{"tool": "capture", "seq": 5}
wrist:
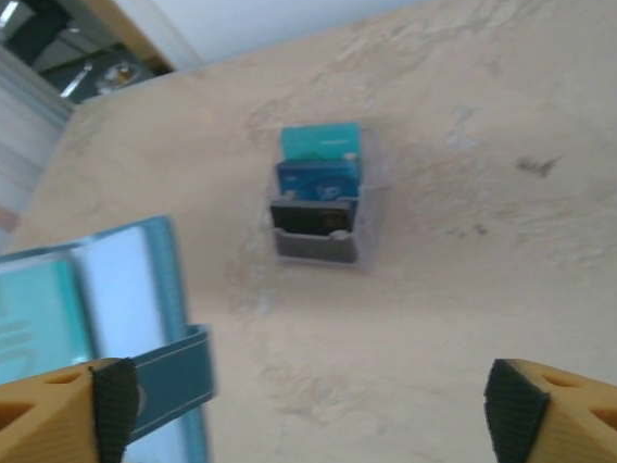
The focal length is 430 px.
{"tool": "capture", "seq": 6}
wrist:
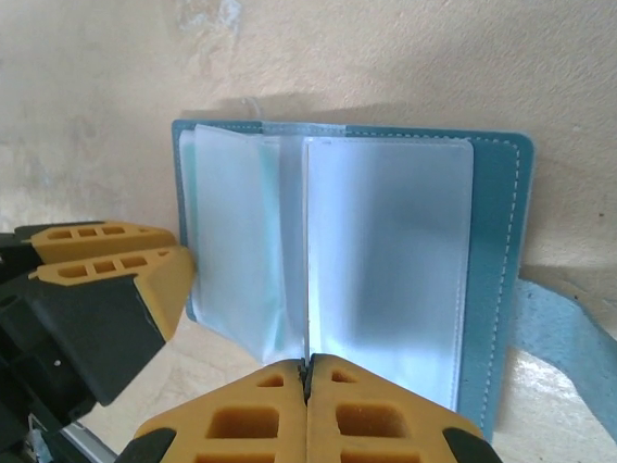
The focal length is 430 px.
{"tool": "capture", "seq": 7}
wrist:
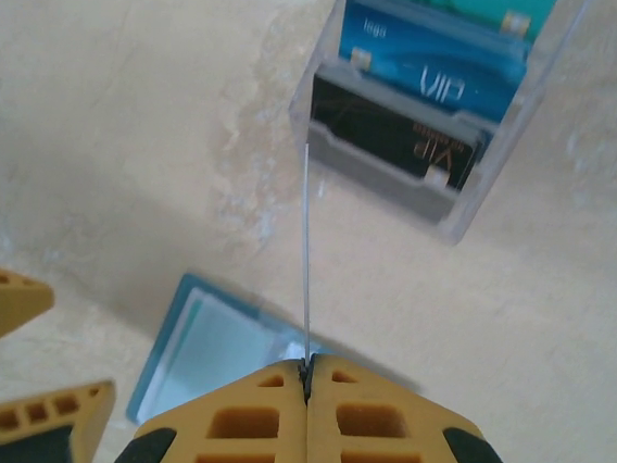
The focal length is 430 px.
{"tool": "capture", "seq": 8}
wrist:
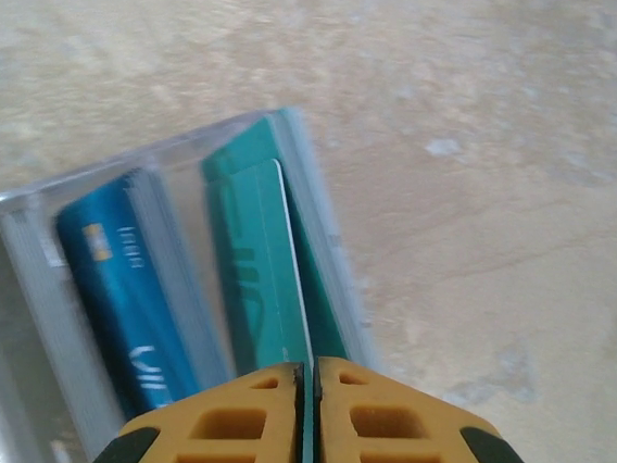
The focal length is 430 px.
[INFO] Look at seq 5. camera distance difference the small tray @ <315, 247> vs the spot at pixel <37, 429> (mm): 342
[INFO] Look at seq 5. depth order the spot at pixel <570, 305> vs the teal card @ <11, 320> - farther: spot at pixel <570, 305>
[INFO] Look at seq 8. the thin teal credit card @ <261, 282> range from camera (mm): 109
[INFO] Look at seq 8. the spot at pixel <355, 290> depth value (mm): 187
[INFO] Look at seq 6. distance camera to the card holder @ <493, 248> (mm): 125
